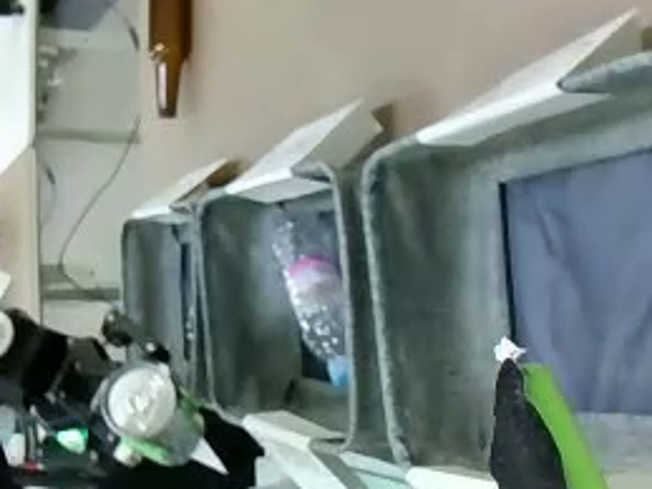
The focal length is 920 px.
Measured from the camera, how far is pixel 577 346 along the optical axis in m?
0.548

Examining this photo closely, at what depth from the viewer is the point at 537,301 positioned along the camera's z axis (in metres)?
0.577

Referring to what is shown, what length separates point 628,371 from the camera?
0.510 m

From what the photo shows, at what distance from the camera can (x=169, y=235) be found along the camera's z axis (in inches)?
38.01

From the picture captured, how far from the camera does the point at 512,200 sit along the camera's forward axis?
590 millimetres

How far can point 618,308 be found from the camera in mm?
520

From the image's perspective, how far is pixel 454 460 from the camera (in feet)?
1.928

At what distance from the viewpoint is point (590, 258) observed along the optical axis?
0.538 metres

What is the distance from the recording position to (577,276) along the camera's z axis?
54.6 centimetres

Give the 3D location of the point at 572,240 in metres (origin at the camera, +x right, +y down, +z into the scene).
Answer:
(0.151, -0.001, 0.549)
